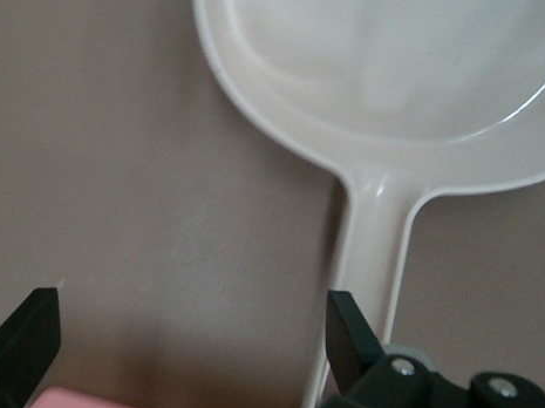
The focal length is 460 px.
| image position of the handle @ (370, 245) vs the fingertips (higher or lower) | higher |
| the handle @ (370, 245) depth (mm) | 236 |
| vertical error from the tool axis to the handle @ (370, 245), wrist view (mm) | up 4 |
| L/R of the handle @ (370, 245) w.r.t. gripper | right |
